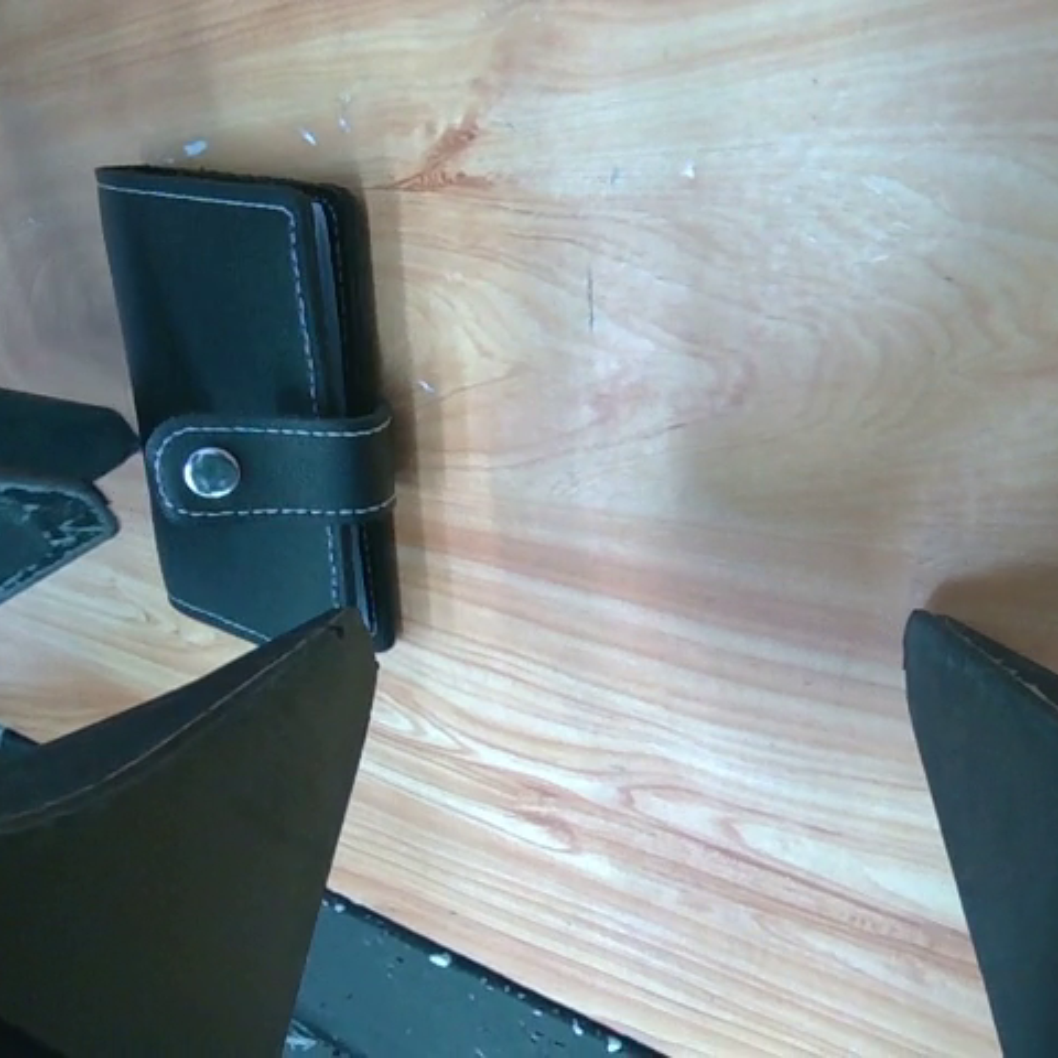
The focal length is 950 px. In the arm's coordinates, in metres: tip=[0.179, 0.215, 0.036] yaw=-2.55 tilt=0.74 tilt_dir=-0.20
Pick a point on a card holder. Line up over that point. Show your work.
Card holder: at (241, 270)
Where the gripper would land: (701, 575)
Offset right in the picture ≈ -0.095 m
Offset up in the picture ≈ 0.052 m
Picture right, in the arm's axes = (cos(yaw), sin(yaw)) = (cos(-2.55), sin(-2.55)) = (-0.830, -0.558)
Picture up, in the arm's axes = (-sin(yaw), cos(yaw)) = (0.558, -0.830)
Move = offset right * picture right + offset up * picture up = -0.095 * (-0.830, -0.558) + 0.052 * (0.558, -0.830) = (0.108, 0.010) m
Goal = tip + move = (0.179, 0.215) + (0.108, 0.010) = (0.287, 0.225) m
Distance to move = sqrt(0.108^2 + 0.010^2) = 0.108 m
Lined up before the move (within 0.02 m)? 0.108 >= 0.02, so no
